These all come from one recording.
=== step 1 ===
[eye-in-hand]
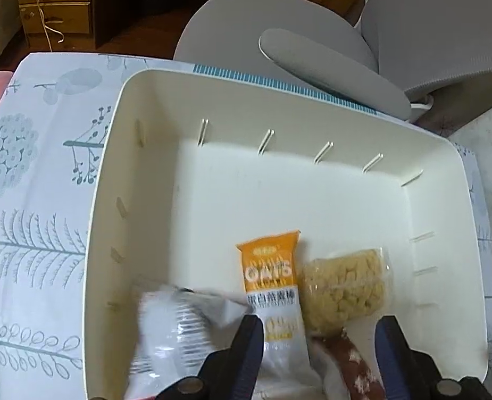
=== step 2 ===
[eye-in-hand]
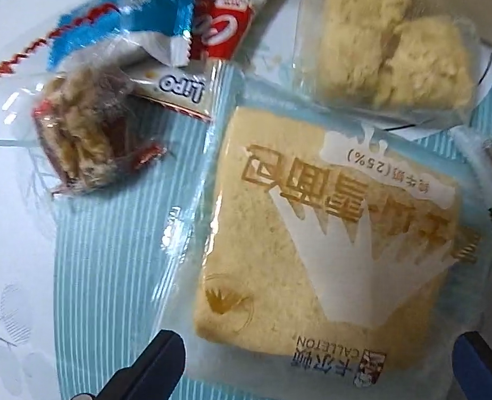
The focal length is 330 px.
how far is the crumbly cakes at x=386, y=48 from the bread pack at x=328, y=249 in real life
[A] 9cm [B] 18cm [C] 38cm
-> [A]
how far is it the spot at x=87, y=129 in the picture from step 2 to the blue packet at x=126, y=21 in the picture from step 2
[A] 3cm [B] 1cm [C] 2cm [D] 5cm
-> [D]
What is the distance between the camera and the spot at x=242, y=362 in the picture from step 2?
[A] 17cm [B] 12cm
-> [B]
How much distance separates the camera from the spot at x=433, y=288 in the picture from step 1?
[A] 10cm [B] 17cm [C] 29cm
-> [C]
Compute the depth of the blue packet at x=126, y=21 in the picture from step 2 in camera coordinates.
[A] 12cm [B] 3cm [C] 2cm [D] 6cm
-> [A]
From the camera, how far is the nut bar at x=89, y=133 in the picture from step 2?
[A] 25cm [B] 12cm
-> [B]
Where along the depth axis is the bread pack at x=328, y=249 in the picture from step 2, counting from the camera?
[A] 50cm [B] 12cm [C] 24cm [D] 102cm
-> [B]
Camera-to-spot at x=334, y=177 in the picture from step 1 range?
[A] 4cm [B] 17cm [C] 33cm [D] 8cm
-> [C]
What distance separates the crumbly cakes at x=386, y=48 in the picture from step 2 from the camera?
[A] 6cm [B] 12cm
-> [B]
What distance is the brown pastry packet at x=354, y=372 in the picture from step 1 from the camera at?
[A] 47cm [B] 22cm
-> [B]
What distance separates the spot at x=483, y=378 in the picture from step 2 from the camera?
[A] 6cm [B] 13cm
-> [A]
